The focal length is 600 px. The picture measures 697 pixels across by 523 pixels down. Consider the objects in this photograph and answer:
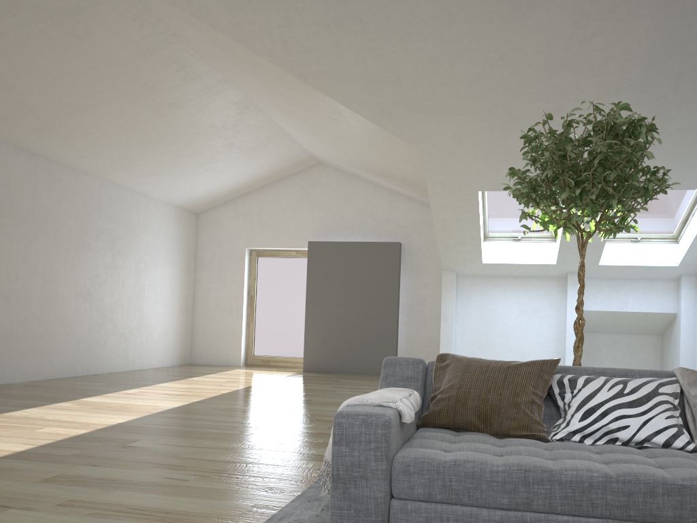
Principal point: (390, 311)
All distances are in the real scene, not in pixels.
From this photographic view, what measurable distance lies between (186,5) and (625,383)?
4802mm

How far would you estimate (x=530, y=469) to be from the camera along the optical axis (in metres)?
1.92

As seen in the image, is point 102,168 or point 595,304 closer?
point 102,168

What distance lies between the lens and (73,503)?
267cm

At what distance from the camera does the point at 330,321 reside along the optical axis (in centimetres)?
1029

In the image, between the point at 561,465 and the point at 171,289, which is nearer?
the point at 561,465

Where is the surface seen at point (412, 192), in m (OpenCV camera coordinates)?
(0.36, -1.91, 9.69)

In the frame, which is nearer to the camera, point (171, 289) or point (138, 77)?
point (138, 77)

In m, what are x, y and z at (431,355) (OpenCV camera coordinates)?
(0.71, 0.75, 10.26)

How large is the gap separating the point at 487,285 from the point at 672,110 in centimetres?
405

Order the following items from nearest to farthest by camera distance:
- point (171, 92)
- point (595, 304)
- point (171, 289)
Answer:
point (171, 92), point (595, 304), point (171, 289)

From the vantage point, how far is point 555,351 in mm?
9053

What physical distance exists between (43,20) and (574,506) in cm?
589

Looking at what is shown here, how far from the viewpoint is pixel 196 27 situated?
5.55 metres

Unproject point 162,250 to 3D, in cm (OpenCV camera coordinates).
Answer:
(-380, -102, 1007)

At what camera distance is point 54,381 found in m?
7.50

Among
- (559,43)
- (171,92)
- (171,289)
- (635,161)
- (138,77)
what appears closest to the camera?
(635,161)

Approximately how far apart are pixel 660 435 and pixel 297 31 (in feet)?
15.0

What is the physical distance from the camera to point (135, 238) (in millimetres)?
9333

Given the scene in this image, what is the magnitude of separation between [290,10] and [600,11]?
253 cm

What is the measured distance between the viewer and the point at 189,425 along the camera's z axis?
4.71 metres

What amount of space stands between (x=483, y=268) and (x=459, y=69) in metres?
3.96

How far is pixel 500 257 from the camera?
8.87 metres
